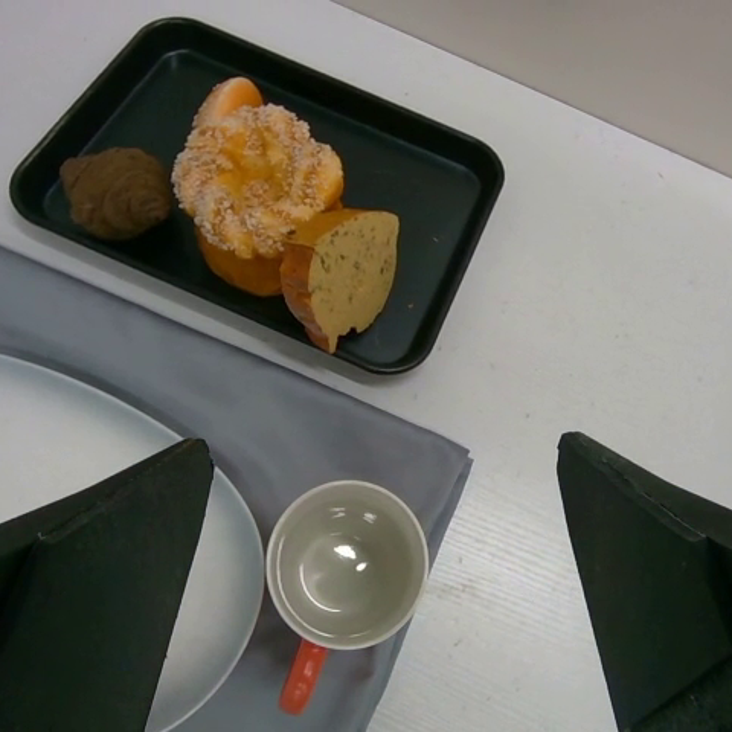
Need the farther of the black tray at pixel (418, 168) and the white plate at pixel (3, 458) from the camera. the black tray
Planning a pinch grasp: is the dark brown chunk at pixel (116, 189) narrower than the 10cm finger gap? yes
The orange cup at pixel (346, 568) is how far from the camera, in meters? 0.343m
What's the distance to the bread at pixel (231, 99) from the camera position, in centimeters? 46.4cm
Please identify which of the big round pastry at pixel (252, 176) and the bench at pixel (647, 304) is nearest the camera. the big round pastry
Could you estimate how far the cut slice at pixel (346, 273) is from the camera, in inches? 16.0in
